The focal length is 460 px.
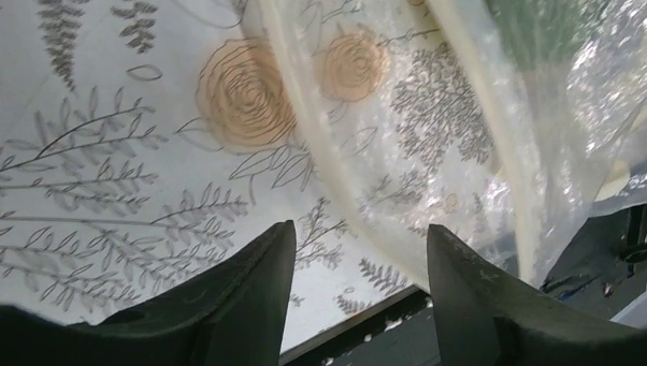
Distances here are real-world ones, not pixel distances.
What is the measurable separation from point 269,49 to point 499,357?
5.07 inches

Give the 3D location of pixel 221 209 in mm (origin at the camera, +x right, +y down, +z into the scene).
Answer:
(-36, 10, 172)

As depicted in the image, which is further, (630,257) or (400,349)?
(630,257)

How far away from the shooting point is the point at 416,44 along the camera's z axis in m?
0.191

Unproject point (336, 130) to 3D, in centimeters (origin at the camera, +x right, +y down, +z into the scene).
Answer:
(0.6, -2.1, 18.5)

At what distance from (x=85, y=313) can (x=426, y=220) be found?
0.147 meters

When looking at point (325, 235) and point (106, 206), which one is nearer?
point (106, 206)

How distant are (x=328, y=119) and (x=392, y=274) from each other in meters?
0.088

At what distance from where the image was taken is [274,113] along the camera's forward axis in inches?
6.70

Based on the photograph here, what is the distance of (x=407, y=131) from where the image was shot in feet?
0.664

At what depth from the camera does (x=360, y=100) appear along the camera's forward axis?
18.6 cm

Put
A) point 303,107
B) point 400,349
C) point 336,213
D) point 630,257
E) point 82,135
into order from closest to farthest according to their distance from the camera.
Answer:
1. point 82,135
2. point 303,107
3. point 336,213
4. point 400,349
5. point 630,257

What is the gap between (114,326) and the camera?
7.0cm

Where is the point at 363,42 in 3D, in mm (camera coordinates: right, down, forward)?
(16, -55, 179)

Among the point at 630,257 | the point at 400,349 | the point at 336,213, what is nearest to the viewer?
the point at 336,213

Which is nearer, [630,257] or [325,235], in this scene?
[325,235]

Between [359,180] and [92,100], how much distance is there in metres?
0.103

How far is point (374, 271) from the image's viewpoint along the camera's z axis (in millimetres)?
218

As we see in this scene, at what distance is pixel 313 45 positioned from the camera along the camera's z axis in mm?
170

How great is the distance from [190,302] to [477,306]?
5.1cm

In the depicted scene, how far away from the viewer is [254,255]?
0.111 m

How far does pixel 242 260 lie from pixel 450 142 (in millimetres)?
139

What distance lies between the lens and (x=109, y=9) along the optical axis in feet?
0.449
